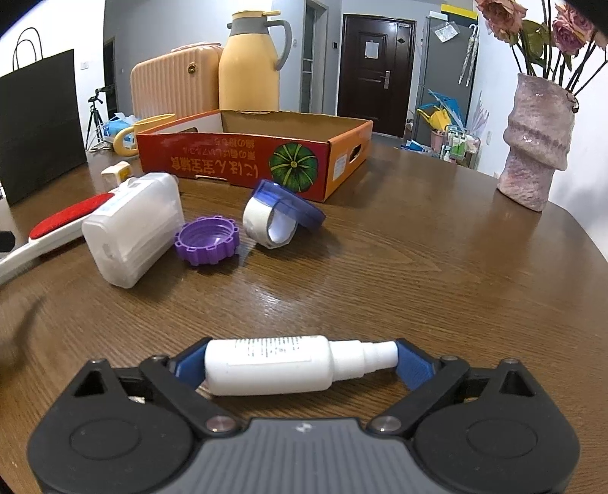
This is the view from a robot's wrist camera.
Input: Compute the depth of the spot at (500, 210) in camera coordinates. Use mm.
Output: 353mm
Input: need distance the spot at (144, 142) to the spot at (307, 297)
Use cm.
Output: 37.4cm
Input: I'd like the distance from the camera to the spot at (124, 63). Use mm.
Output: 2644mm
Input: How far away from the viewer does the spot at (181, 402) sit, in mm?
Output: 62mm
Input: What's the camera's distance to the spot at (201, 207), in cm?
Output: 29.9cm
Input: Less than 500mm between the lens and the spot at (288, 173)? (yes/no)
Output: yes
